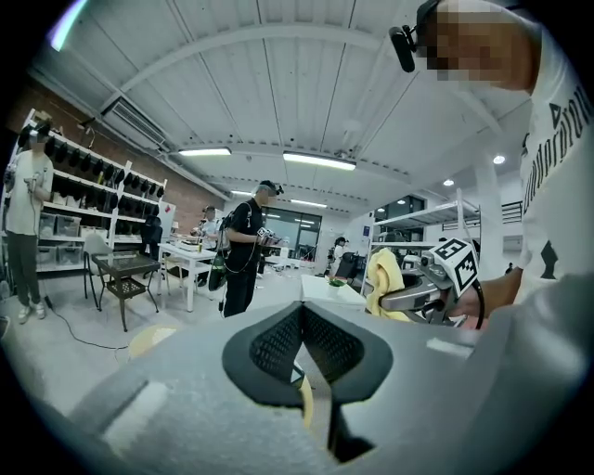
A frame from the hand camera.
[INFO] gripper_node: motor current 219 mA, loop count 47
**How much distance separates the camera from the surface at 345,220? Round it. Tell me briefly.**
In this image, the depth of the surface at 345,220 is roughly 17 feet.

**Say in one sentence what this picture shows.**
It shows a wide-angle view past a gripper's dark fingers into a bright workroom with people, tables and shelves.

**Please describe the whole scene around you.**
You are in a bright, white workshop-like room with a curved ceiling, strip lights and shelves along a brick wall on the left. Several people are standing around, including one in dark clothes near the middle and one in a white top close by on the right, next to a handheld device with a black-and-white marker cube. Your dark gripper fingers are in the foreground, with a yellow cloth-like item beyond them to the right.

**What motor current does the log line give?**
The log line gives a motor current of 219 mA.

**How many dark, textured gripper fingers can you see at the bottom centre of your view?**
There are two dark, textured gripper fingers.

